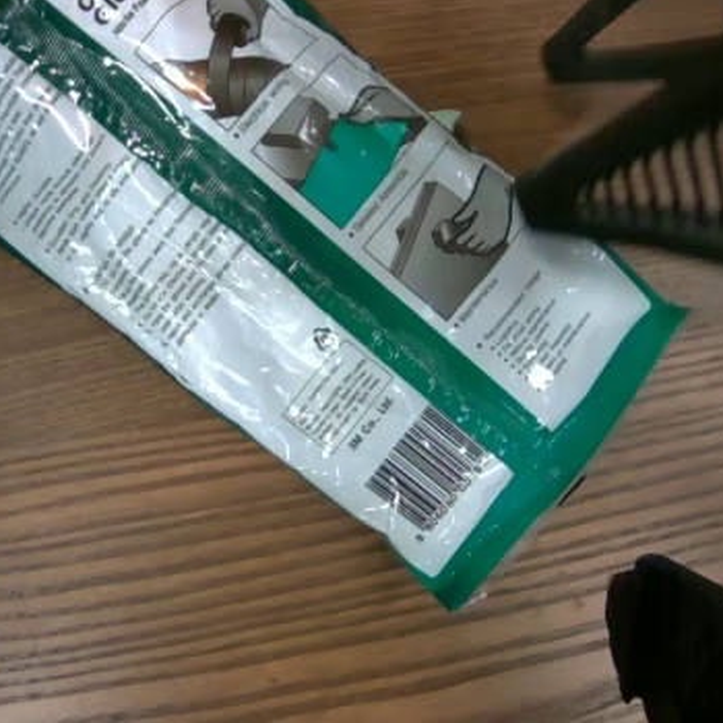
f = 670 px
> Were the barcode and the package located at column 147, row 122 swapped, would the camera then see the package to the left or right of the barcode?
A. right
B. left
A
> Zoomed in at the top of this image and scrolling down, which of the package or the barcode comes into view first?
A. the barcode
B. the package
B
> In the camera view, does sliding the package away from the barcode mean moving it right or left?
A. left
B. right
A
